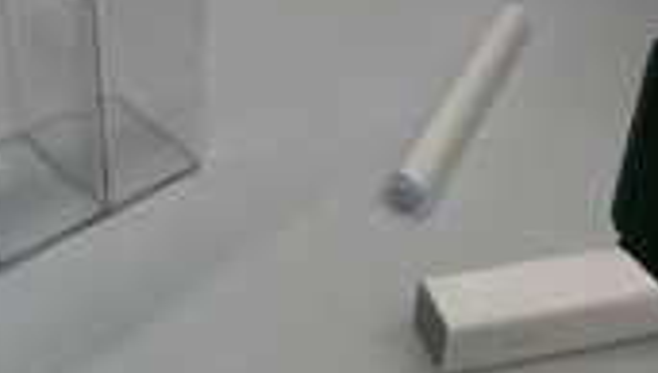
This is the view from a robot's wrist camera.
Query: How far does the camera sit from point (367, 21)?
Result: I'd say 38.5 centimeters.
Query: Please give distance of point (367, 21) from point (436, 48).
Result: It comes to 3.5 centimeters.
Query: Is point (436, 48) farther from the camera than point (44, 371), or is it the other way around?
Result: It would be point (436, 48).
